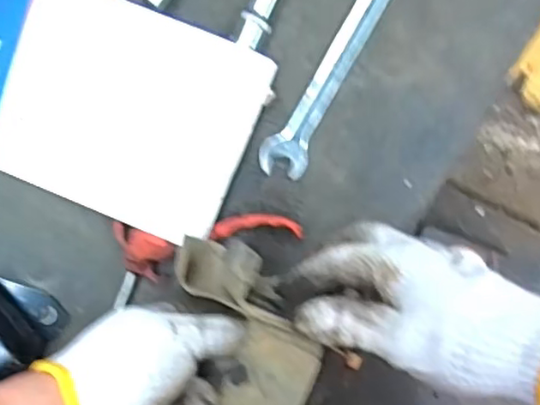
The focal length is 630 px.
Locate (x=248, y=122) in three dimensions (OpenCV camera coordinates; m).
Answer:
(-0.016, -0.053, 0.448)

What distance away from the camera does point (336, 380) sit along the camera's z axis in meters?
0.468

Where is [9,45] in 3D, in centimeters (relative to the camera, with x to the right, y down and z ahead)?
(-18.5, -10.9, 45.2)

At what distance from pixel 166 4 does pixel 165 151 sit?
9.8cm

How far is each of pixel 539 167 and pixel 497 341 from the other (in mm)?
240

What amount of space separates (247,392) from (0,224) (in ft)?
0.725

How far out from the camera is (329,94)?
0.468 m

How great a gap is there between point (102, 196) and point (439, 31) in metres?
0.264

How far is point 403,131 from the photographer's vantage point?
1.559ft

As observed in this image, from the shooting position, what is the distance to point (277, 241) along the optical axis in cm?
47.0

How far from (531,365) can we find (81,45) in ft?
1.158

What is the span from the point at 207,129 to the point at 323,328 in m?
0.166

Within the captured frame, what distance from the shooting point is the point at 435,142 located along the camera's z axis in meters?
0.478

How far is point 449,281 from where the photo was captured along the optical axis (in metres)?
0.344

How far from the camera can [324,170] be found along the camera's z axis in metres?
0.467

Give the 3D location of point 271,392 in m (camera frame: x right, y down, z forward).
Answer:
(0.001, 0.118, 0.377)

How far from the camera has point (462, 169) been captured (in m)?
0.509

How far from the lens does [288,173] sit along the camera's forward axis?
0.463 m
